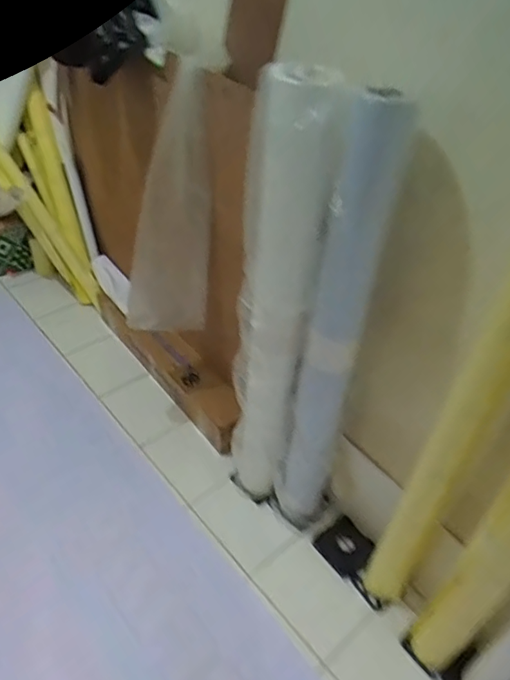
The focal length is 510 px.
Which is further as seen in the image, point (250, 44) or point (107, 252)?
point (107, 252)

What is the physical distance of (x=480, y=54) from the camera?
32.38 inches

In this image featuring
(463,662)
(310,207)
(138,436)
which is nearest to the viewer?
(310,207)

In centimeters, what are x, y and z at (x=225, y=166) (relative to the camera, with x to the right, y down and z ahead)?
(-7.7, -44.6, 131.1)

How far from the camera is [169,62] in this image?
49.46 inches

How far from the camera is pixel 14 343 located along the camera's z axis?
7.621 ft

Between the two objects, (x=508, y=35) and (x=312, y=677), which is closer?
(x=508, y=35)

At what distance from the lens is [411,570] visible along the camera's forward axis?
1.47 meters

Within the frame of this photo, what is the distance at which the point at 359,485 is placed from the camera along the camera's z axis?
4.877ft

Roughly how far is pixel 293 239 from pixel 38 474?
51.60 inches

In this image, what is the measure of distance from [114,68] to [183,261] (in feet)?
1.89

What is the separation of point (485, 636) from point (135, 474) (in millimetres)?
1146

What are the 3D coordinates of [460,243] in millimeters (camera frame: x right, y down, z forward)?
(481, -226, 1197)

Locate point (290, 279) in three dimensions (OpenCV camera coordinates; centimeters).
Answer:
(7.9, -13.7, 115.1)

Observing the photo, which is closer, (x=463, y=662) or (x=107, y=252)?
(x=463, y=662)

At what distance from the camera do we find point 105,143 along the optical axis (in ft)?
6.37

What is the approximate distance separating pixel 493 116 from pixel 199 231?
0.84 meters

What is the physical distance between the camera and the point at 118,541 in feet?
5.22

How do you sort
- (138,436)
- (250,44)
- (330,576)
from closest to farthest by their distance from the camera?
(250,44), (330,576), (138,436)

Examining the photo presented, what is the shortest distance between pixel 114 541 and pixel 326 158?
4.260 feet

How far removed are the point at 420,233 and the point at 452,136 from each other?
0.838ft

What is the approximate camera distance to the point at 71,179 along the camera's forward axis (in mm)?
2264

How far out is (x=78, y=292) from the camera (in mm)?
2403
